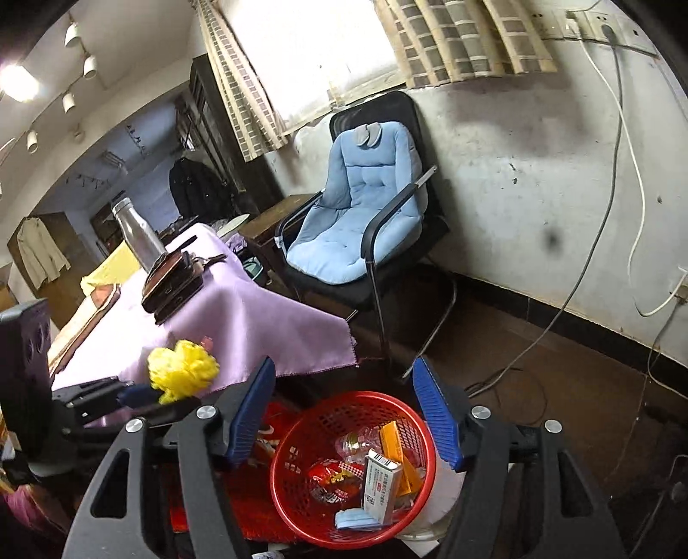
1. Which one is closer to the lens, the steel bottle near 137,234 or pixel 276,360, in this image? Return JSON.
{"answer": "pixel 276,360"}
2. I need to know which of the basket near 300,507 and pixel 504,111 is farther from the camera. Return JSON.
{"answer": "pixel 504,111"}
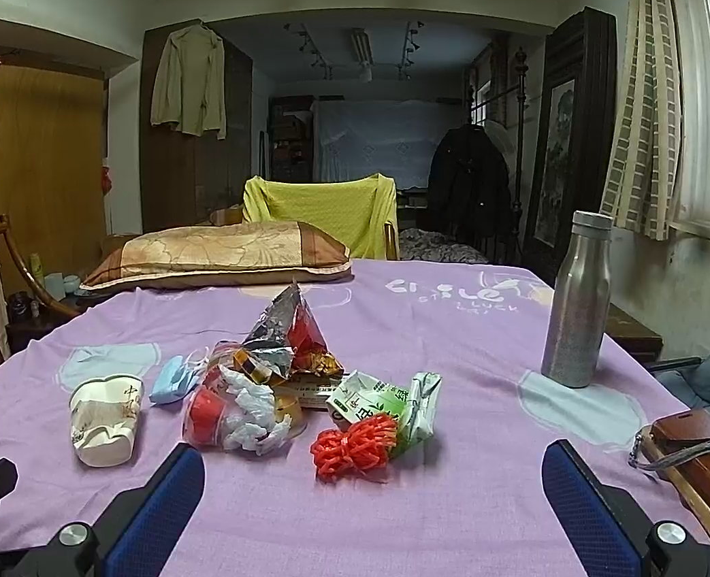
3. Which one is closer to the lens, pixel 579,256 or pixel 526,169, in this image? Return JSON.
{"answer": "pixel 579,256"}
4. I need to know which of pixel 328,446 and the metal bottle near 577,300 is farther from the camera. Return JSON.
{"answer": "metal bottle near 577,300"}
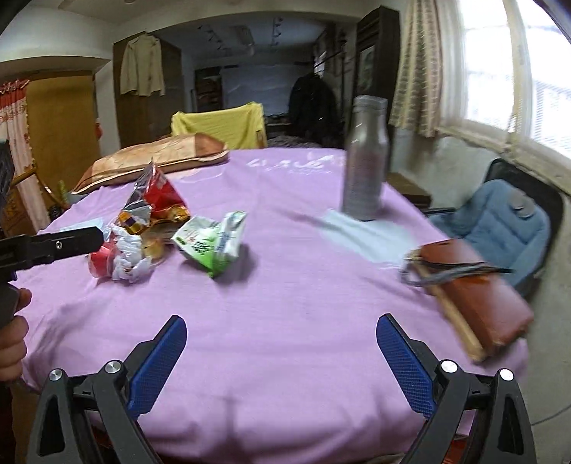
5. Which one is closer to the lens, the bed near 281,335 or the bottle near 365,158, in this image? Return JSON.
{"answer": "bed"}
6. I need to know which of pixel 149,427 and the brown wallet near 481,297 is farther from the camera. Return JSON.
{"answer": "brown wallet near 481,297"}
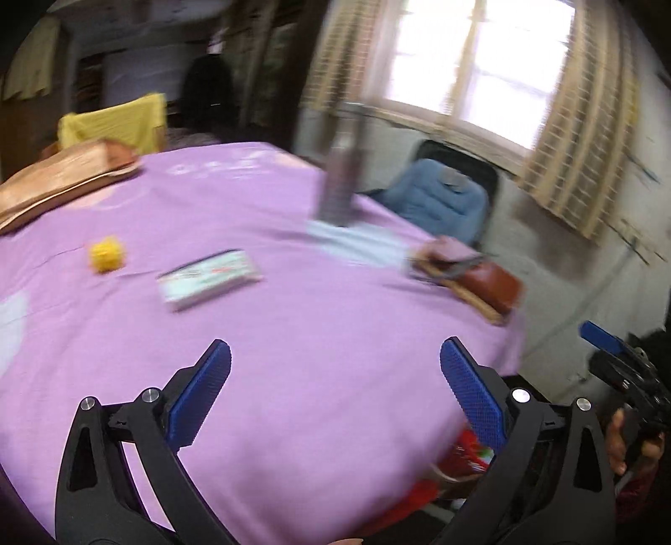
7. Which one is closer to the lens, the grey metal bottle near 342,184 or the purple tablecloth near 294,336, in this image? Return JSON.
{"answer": "purple tablecloth"}
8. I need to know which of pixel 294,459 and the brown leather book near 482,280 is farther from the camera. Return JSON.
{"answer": "brown leather book near 482,280"}
